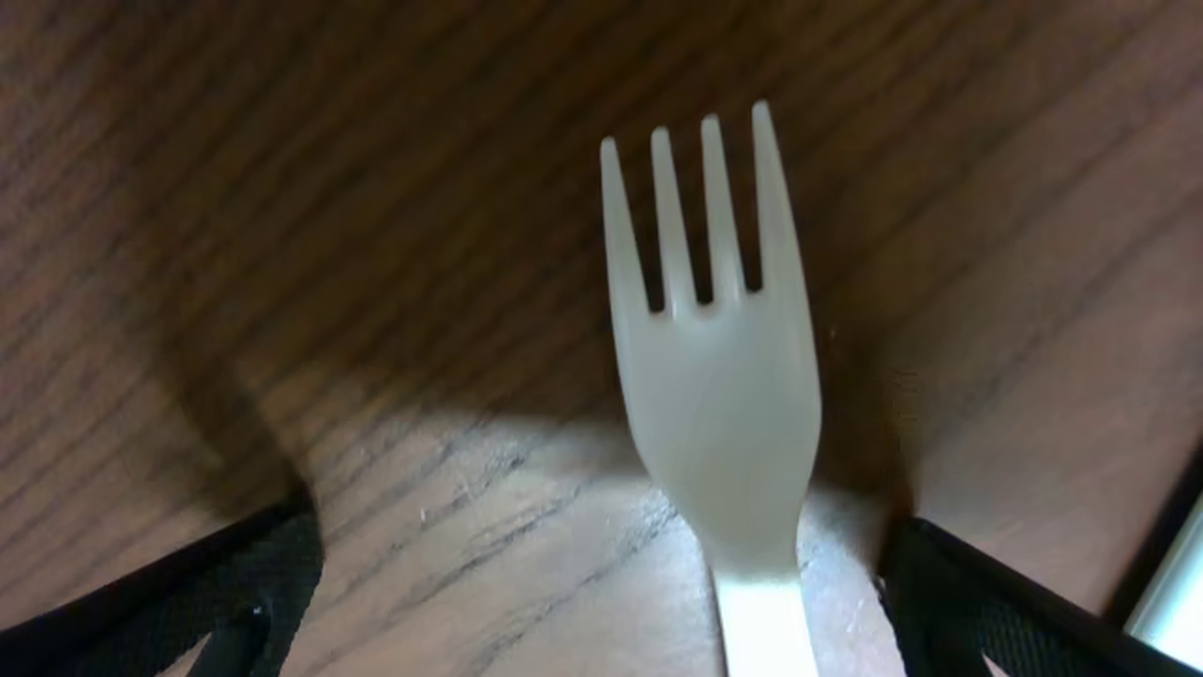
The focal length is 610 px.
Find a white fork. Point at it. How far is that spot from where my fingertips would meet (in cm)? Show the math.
Where the fingertips would meet: pixel (594, 560), depth ≈ 9.5 cm
White fork: pixel (717, 360), depth ≈ 8.4 cm
Forward = object depth - fingertip depth = 8.4 - 9.5 = -1.1 cm
Right of the fingertips ≈ 1.7 cm
Down from the fingertips ≈ -3.2 cm
Straight-line distance = sqrt(forward^2 + right^2 + down^2) = sqrt((-1.1)^2 + 1.7^2 + (-3.2)^2) = 3.8 cm
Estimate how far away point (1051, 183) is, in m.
0.076
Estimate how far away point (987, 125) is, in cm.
7.4
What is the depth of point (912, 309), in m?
0.082
